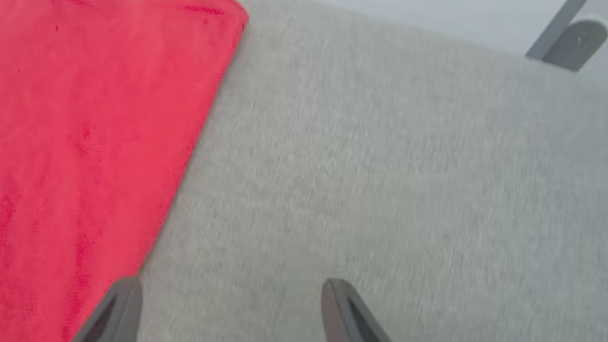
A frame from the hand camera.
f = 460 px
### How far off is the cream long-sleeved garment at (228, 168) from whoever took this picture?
I can't see the cream long-sleeved garment here.

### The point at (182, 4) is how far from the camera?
Close to 0.333 m.

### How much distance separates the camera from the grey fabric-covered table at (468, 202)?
0.290 m from the camera.

